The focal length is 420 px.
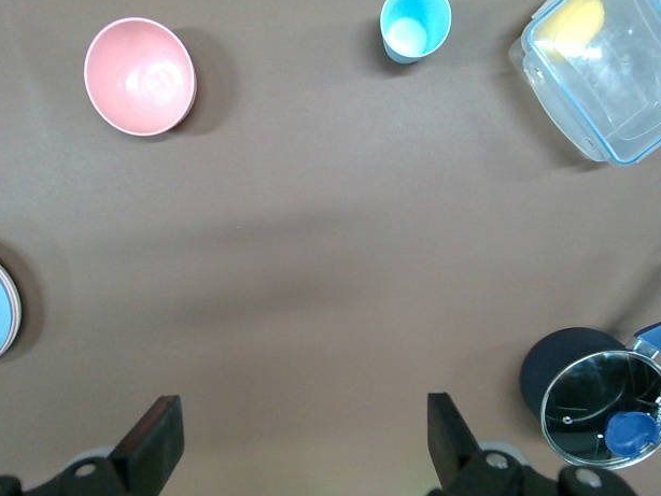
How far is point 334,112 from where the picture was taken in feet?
1.806

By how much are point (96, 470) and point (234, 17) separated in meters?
0.559

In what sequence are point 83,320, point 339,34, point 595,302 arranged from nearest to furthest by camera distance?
point 339,34 < point 595,302 < point 83,320

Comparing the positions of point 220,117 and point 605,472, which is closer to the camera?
point 605,472

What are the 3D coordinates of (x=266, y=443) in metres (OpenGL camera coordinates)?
(-0.102, -0.312, -0.661)

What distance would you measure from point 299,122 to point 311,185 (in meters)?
0.085

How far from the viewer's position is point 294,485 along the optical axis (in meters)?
0.675

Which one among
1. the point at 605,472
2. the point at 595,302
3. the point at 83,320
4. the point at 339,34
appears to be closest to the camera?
the point at 605,472

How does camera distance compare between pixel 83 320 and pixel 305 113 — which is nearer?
pixel 305 113

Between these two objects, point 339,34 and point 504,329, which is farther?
point 504,329

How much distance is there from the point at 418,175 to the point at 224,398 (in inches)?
17.51

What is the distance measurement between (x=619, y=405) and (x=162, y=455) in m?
0.636

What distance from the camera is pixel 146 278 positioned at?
61.4cm

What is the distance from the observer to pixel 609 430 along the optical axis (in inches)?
19.39

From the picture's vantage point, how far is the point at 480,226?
571mm

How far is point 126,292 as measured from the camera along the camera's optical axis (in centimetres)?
62.0

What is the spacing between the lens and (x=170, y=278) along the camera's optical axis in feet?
2.006

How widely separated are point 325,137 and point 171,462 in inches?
18.69

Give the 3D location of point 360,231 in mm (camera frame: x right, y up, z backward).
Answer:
(41, 23, -581)

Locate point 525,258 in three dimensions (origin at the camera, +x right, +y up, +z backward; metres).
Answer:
(0.273, -0.015, -0.577)

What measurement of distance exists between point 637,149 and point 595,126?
5.5 centimetres

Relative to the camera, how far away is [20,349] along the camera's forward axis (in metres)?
0.648

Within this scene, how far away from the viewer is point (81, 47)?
55.1 centimetres
